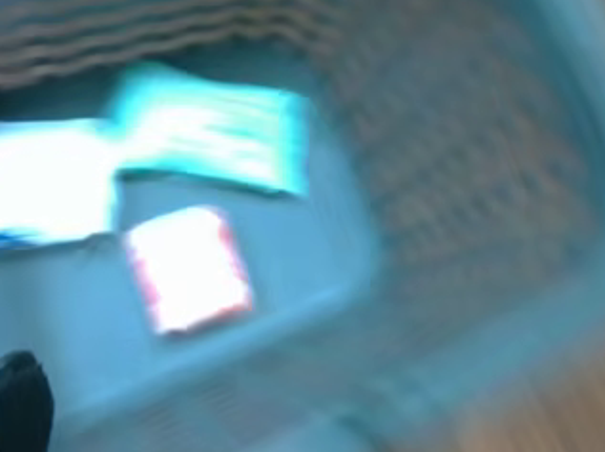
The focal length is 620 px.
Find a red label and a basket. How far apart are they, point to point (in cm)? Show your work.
Red label: pixel (189, 266), depth ~ 42.0 cm
Basket: pixel (523, 185), depth ~ 34.4 cm
Difference across the image ~ 21.5 cm
Depth difference = 42.0 - 34.4 = 7.6 cm
Total distance = sqrt(difference across the image**2 + depth difference**2) = sqrt(21.5**2 + 7.6**2) = 22.8 cm
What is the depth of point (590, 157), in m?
0.302
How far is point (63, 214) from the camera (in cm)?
40.0
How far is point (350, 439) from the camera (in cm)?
21.2
